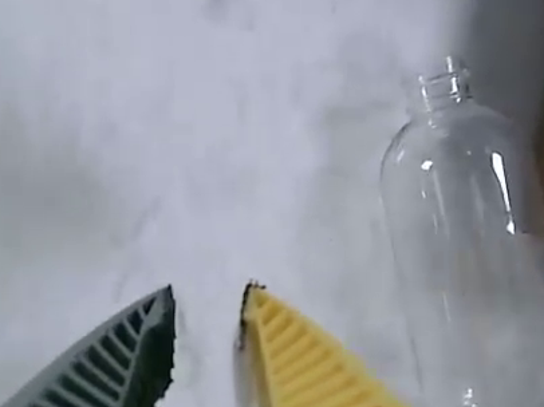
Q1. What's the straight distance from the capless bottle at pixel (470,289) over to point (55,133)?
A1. Around 5.4 inches.

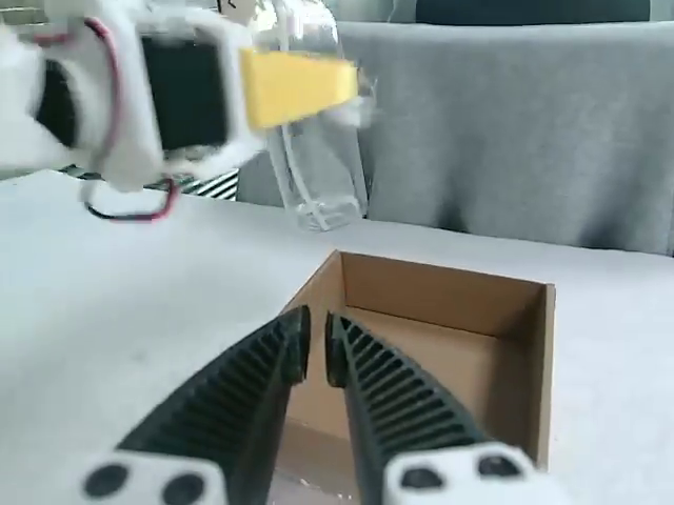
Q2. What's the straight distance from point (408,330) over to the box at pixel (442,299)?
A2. Around 1.3 inches.

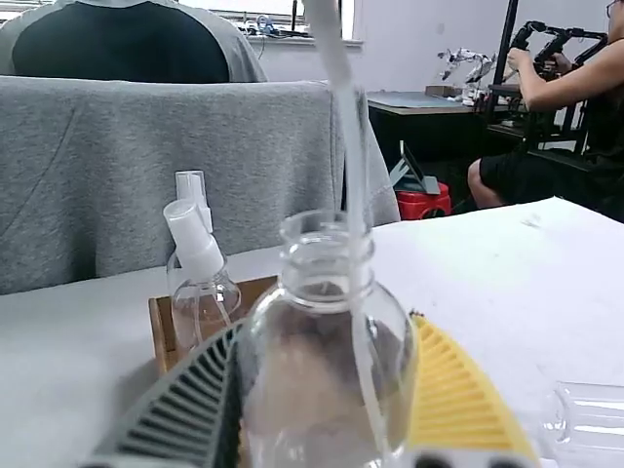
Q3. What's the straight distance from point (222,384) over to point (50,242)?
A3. Around 19.2 inches.

